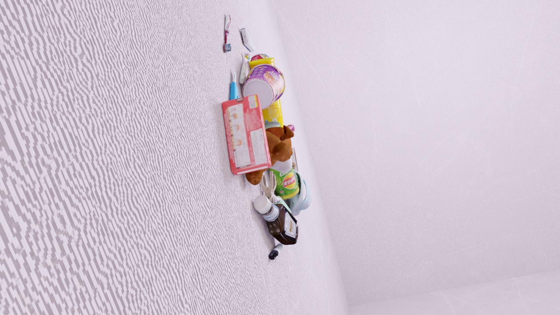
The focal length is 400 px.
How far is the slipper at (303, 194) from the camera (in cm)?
129.8
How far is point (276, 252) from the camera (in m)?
0.95
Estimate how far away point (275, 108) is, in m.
1.12
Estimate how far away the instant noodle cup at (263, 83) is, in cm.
105.7
